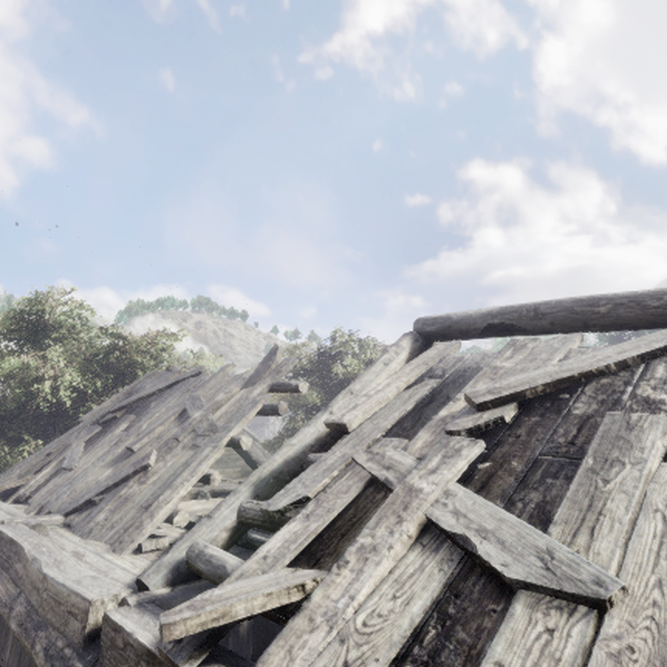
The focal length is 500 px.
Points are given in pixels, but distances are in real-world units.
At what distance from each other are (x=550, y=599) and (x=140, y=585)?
3.90 m

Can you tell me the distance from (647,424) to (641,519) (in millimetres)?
885

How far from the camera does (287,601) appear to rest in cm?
340

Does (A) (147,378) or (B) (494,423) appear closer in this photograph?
(B) (494,423)

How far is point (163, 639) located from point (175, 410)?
25.4ft

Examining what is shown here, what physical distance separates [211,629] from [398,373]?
377cm

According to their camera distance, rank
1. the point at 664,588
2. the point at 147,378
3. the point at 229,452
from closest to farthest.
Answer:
the point at 664,588 → the point at 147,378 → the point at 229,452

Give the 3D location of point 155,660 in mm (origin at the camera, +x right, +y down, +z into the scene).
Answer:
(-1236, 2208, 3605)

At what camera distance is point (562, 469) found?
3753 mm

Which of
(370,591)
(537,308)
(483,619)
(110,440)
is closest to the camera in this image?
(483,619)

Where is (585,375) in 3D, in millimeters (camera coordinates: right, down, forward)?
(2254, 351, 4714)

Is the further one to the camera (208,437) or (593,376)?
(208,437)

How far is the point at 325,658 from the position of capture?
2.91 metres

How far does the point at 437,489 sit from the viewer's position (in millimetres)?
3841

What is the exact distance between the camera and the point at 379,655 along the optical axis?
2.81m

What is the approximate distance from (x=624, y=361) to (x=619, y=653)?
9.54 ft

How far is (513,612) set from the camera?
9.09 feet

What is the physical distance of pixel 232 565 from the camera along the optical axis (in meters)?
4.08

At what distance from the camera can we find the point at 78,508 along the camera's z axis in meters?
8.55

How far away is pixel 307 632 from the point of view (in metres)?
3.13

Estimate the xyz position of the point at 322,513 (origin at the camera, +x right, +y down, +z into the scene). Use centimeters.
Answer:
(-11, 143, 422)

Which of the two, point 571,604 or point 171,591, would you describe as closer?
point 571,604

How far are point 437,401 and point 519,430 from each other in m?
1.19
